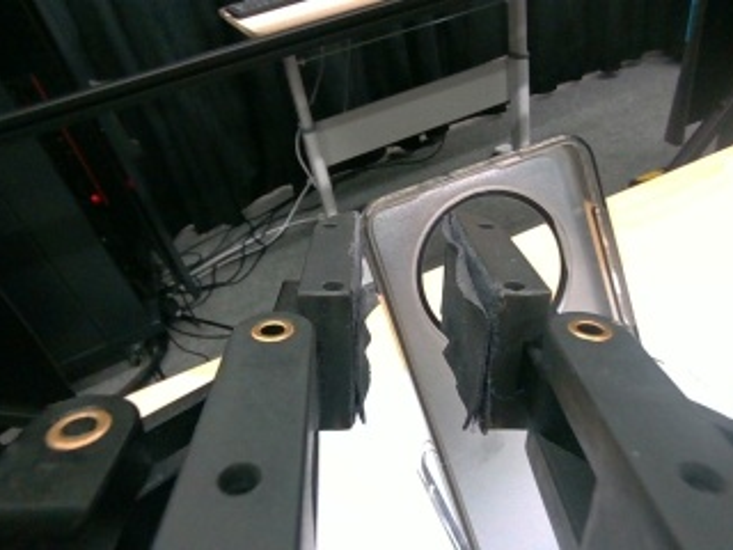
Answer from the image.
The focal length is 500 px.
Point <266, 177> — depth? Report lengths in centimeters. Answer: 204.1 cm
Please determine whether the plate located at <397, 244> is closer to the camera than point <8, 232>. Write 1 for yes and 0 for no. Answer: 1
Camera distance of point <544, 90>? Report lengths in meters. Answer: 2.233 m
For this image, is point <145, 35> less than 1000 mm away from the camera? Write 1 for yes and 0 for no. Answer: 0
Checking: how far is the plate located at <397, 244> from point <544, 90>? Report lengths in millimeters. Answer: 2374 mm
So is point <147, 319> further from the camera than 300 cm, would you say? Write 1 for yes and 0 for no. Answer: 0
